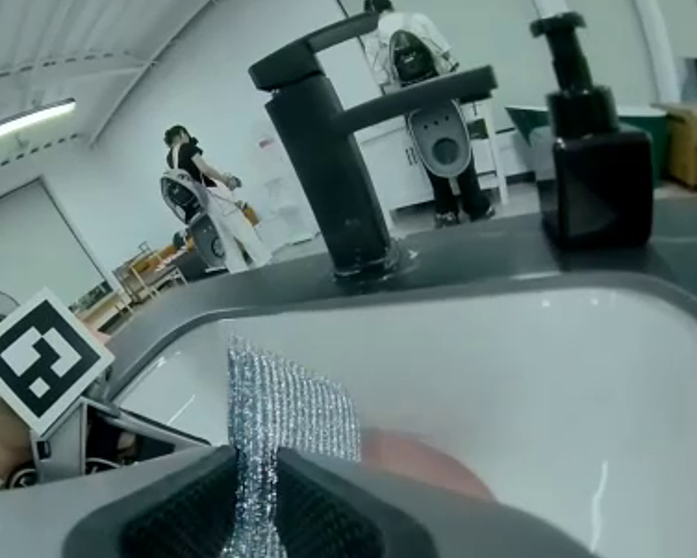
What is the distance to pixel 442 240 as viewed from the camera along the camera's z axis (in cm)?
24.7

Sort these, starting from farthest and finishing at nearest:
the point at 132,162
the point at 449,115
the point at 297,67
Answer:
the point at 132,162, the point at 449,115, the point at 297,67

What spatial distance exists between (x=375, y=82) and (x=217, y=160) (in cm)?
182.1

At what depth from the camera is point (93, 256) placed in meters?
2.935

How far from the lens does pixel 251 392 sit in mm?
101

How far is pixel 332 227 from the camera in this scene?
224 mm

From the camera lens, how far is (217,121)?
261.7 cm

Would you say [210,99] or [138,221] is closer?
[210,99]

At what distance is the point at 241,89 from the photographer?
7.977 ft

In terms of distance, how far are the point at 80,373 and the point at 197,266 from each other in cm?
320.2

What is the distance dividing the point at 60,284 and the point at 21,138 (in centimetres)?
205.6

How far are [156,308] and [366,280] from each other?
35.7 cm

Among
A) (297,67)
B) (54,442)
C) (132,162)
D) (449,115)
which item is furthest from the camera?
(132,162)

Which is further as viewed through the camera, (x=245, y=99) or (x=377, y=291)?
(x=245, y=99)

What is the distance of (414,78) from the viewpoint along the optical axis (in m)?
1.649

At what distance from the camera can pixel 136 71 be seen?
2212 mm

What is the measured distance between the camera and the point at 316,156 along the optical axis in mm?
198

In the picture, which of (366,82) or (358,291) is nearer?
(358,291)

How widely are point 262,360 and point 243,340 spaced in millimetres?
183

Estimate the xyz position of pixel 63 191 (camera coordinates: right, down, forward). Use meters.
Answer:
(-3.812, -1.425, 2.557)

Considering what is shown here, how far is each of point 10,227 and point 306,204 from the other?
392.3 cm

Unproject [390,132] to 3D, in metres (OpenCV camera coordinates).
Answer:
(0.343, -1.061, 2.041)

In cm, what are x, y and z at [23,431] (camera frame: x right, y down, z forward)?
(-16.6, 7.9, 6.8)
